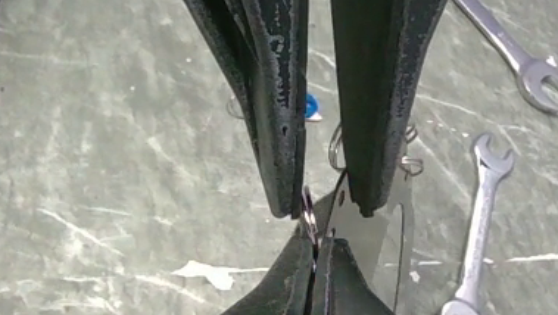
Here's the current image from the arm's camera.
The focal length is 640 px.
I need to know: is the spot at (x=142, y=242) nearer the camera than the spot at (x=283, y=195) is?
No.
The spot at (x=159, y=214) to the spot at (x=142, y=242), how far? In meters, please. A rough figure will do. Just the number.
0.02
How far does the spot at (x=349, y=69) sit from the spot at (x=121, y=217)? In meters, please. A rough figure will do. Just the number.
0.26
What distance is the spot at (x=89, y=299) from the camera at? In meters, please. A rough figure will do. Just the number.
0.35
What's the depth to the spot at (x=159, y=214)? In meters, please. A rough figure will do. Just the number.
0.38
